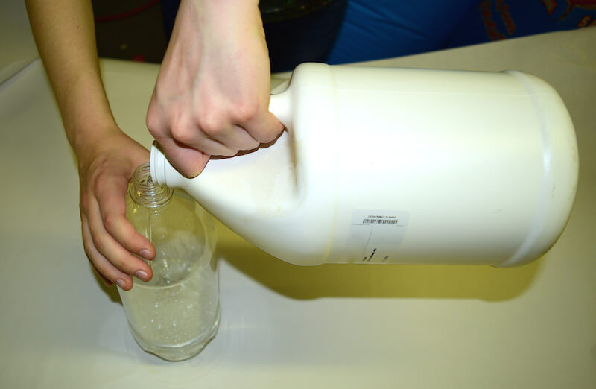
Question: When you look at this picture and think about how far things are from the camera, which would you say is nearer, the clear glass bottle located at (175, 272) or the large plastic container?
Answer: It's the large plastic container.

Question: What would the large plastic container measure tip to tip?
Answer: Estimated 27.9 cm.

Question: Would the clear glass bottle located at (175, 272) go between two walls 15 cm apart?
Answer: Yes

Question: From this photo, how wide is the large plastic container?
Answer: roughly 12.8 cm

